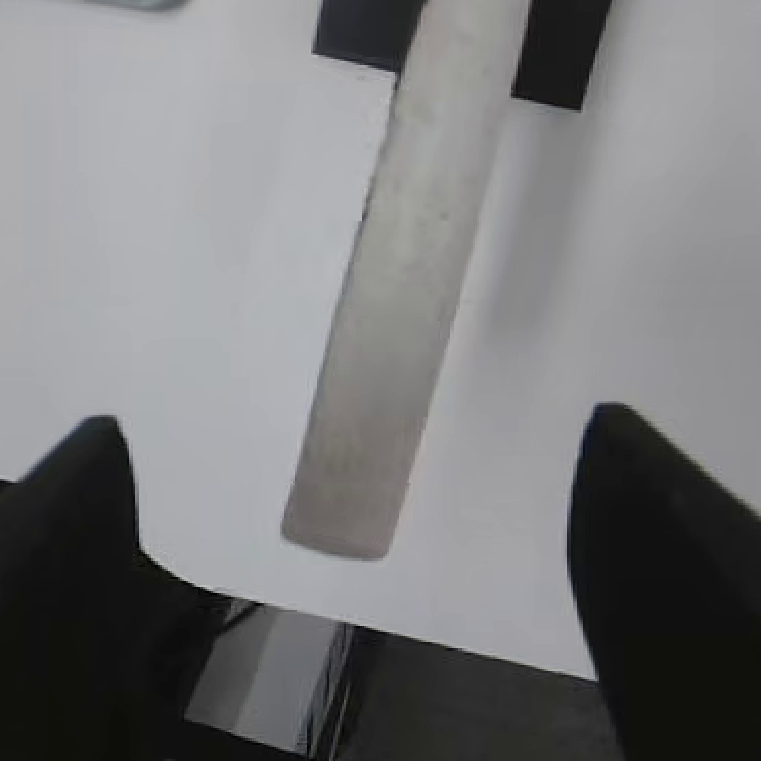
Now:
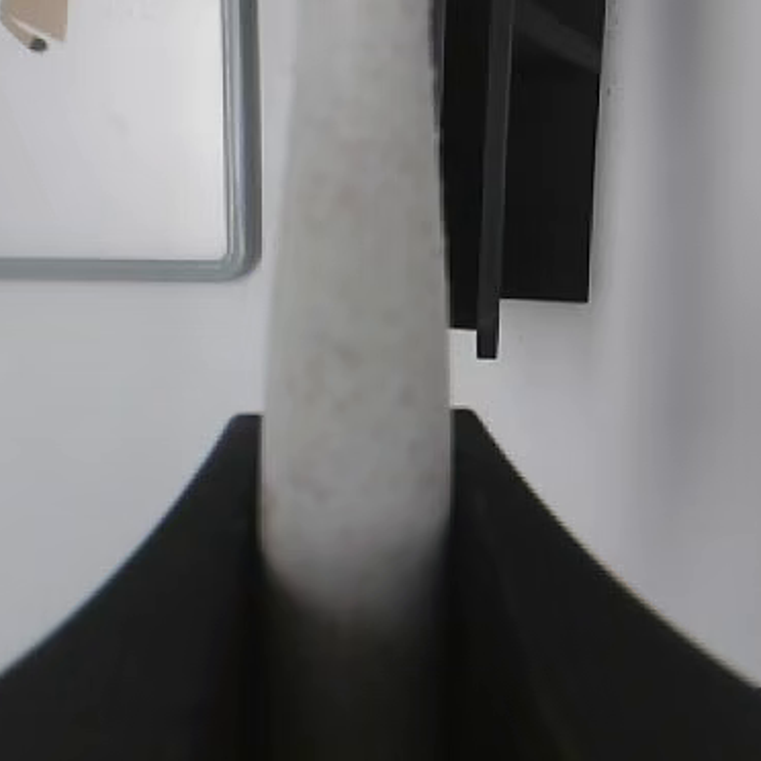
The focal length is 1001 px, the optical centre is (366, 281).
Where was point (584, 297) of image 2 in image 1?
[578, 105]
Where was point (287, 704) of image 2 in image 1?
moved
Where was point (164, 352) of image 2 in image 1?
[61, 90]
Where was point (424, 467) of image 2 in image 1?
moved
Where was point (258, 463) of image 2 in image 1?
on the gripper
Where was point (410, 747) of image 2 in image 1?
moved
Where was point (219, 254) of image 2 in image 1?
out of view
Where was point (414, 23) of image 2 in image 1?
moved
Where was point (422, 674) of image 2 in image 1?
moved
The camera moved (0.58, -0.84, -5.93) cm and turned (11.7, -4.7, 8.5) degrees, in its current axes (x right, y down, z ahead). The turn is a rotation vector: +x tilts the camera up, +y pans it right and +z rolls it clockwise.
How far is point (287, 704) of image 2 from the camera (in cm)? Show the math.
Same point in image 1: it moved, so can't triangulate
Estimated depth ≈ 9.2 cm
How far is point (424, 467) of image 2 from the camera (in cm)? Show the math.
Same point in image 1: it moved, so can't triangulate
Estimated depth ≈ 9.6 cm
